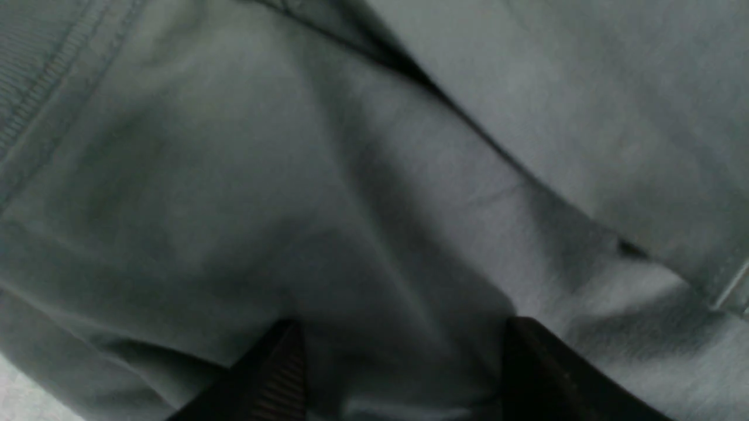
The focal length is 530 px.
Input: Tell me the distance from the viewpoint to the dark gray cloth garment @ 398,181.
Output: 11.2 cm
